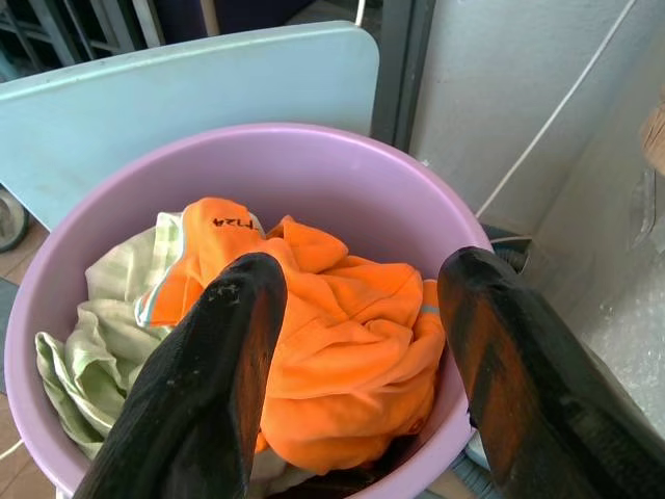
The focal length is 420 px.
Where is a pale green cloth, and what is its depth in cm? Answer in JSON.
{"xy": [87, 323], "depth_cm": 28.9}
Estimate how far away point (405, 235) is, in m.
0.39
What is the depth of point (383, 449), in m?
0.29
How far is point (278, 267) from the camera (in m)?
0.10
